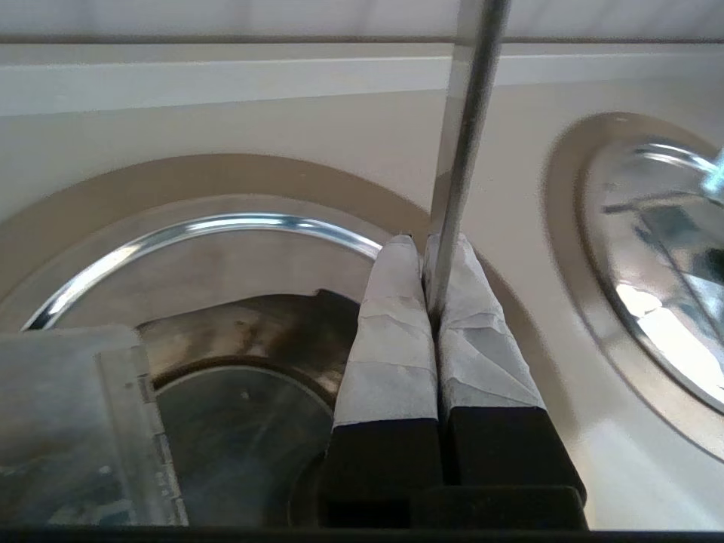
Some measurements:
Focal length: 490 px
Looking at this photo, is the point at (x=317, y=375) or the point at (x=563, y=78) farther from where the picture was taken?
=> The point at (x=563, y=78)
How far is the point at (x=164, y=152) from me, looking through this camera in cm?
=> 27.6 centimeters
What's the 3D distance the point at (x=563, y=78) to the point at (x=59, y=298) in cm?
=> 43.4 centimeters
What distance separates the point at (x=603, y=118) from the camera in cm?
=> 43.6 centimeters
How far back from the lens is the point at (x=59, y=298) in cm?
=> 21.5 centimeters
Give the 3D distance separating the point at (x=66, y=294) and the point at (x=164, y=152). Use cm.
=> 9.8 centimeters
